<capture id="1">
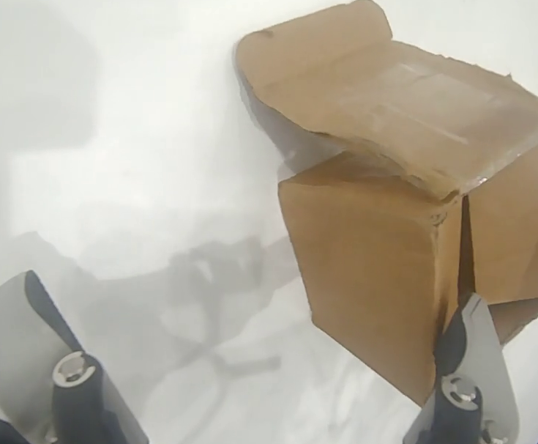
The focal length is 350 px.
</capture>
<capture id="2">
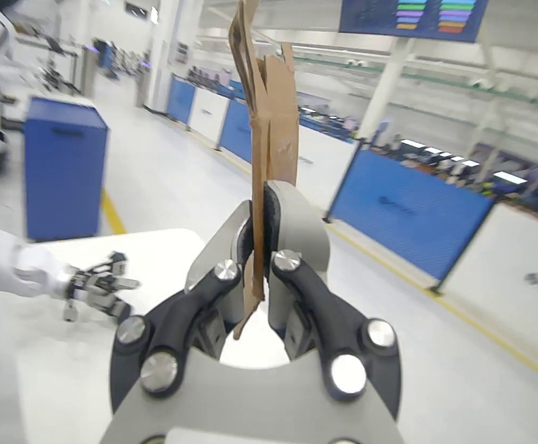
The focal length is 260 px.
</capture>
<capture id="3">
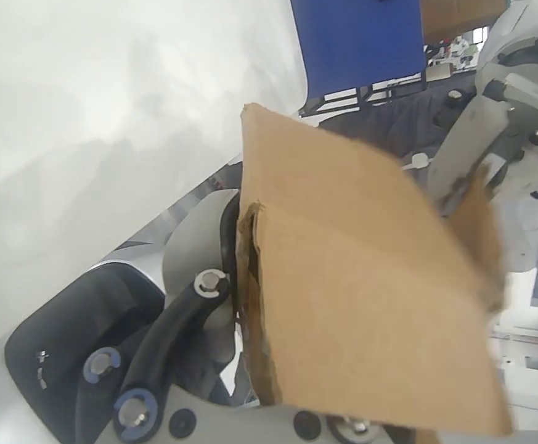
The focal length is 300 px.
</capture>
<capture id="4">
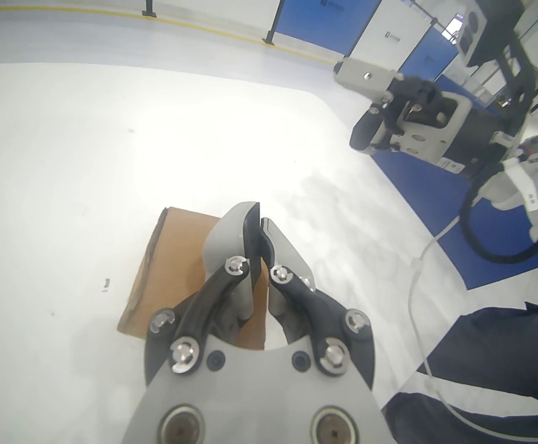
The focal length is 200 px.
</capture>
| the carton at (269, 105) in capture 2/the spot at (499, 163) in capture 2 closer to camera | The carton at (269, 105) in capture 2 |
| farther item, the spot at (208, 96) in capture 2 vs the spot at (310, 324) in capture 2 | The spot at (208, 96) in capture 2 |
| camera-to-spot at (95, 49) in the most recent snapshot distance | 137.3cm |
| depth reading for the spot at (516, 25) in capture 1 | 22.3cm |
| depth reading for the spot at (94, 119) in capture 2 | 158.6cm |
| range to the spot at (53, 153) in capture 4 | 21.7cm |
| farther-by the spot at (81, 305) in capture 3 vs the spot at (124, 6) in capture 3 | 28.8cm |
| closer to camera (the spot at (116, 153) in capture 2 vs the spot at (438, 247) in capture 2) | The spot at (438, 247) in capture 2 |
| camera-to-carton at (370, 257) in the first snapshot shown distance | 12.4cm |
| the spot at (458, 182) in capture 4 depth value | 36.7cm |
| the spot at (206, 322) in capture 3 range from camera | 8.6cm |
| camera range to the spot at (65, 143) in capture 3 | 19.4cm |
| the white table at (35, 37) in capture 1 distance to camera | 11.3cm |
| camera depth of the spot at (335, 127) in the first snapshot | 12.0cm |
